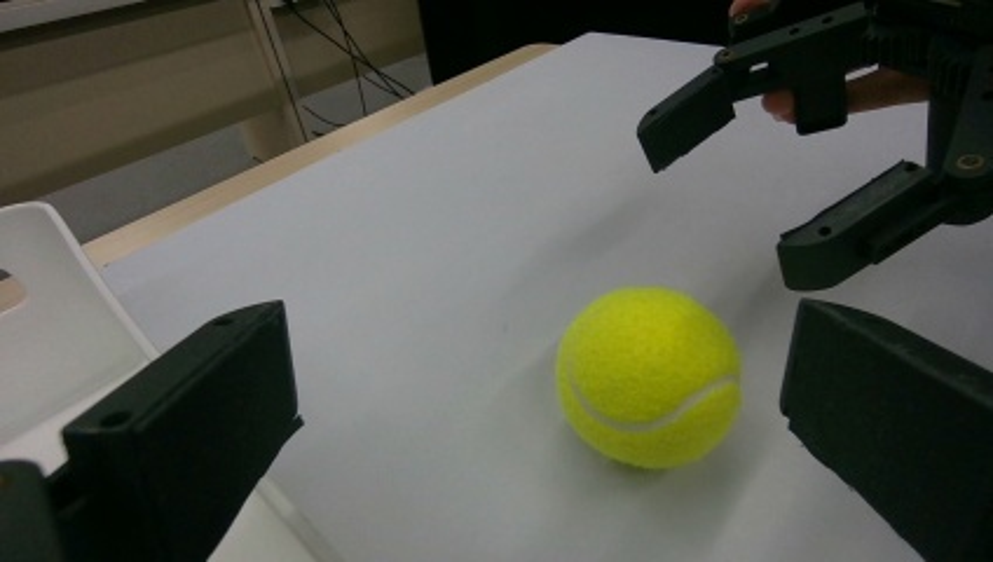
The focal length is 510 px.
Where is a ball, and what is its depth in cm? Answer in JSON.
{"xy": [647, 378], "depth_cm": 16.5}
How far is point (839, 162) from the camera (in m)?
0.38
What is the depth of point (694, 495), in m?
0.20
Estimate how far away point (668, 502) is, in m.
0.19
